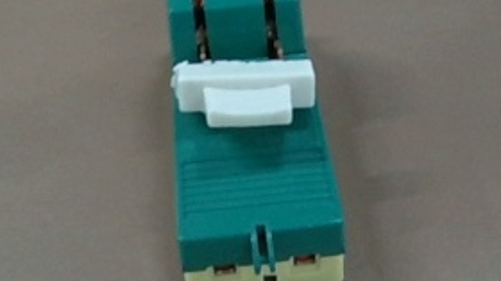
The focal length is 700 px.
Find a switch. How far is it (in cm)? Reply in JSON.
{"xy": [247, 142], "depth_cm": 19.3}
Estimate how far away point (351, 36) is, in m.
0.274
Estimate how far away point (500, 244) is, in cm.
20.5
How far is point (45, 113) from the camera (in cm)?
24.9
